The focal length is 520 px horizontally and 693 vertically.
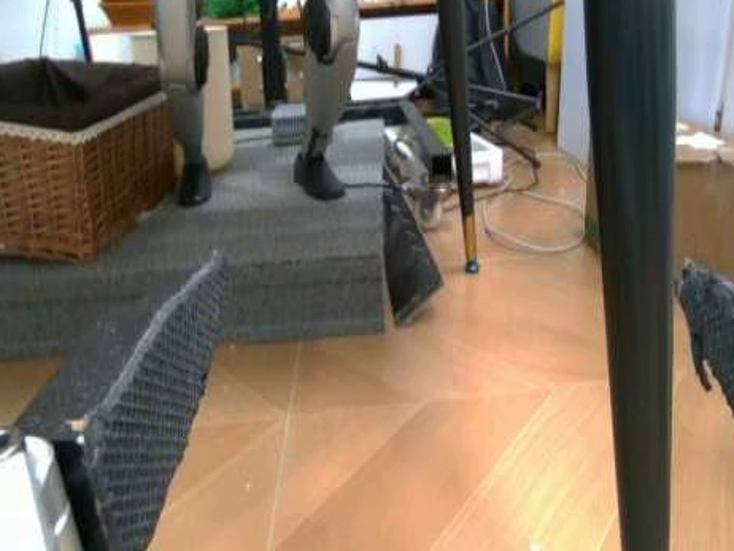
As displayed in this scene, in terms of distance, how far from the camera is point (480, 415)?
0.727 metres

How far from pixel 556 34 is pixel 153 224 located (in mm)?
1500

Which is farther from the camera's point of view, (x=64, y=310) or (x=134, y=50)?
(x=134, y=50)

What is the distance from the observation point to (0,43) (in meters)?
2.509

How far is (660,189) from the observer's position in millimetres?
286

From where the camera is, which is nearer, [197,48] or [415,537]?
[415,537]

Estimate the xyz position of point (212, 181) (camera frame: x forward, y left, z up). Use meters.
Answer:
(1.327, 0.390, 0.180)

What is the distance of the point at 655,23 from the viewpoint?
0.265 meters

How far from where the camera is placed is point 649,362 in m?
0.309

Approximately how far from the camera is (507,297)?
0.982m

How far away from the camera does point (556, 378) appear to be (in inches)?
30.51

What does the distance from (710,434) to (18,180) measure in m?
1.150

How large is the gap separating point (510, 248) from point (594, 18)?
91.6cm

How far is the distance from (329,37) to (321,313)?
38.9cm

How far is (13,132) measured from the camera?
2.930ft

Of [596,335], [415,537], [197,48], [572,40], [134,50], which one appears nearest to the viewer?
[415,537]

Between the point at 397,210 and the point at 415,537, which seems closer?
the point at 415,537

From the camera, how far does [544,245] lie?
115.9 centimetres

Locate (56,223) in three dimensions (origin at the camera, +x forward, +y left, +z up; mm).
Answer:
(955, 559, 72)

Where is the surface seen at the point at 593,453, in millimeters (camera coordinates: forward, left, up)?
(647, -297, -173)

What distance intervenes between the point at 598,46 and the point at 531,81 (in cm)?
200.3

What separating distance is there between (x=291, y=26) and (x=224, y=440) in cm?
172.8

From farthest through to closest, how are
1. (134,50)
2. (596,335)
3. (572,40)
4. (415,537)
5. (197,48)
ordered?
(134,50)
(572,40)
(197,48)
(596,335)
(415,537)
